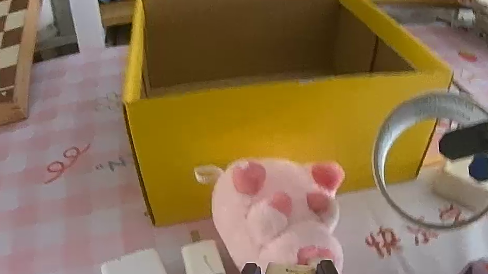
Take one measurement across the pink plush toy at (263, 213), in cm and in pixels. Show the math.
Actual size ≈ 8.4 cm
Edge pixels: (212, 212), (339, 215)
Size in pixels = √((339 − 212)² + (215 − 212)²) = 127 px
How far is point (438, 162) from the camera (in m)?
0.383
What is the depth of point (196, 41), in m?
0.415
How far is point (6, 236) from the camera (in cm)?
27.3
